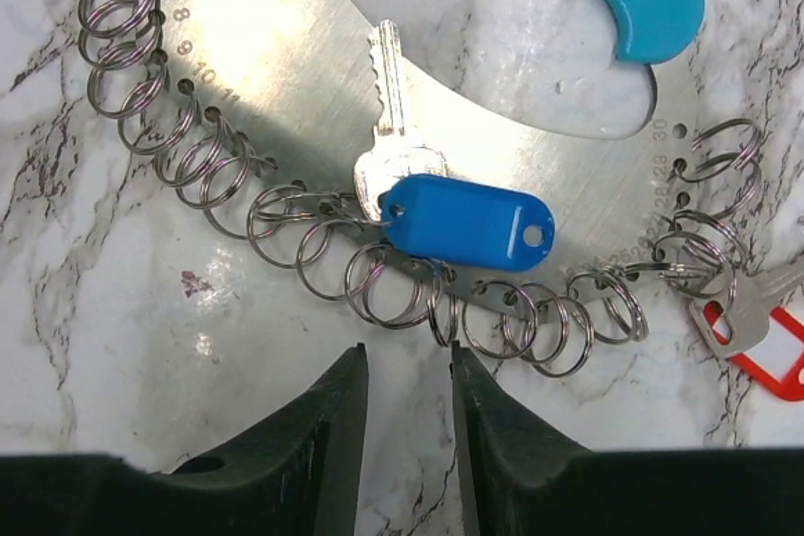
**Question:** If the blue-tagged key near column 467, row 220 is going to bump into the red-tagged key near column 774, row 333 by moving sideways, it has to move which way in the picture, left or right?
**Answer:** right

**Question:** When the wrist drifts left in the image from above the red-tagged key near column 774, row 333, is it going toward or away from the blue-tagged key near column 467, row 220?
**Answer:** toward

**Question:** Reading the photo row by row from the top, which of the red-tagged key near column 774, row 333 or the blue-tagged key near column 467, row 220 would you reach first?
**Answer:** the blue-tagged key

**Question:** If the picture were flipped upside down, would the blue-tagged key near column 467, row 220 be below the red-tagged key near column 774, row 333?
**Answer:** yes

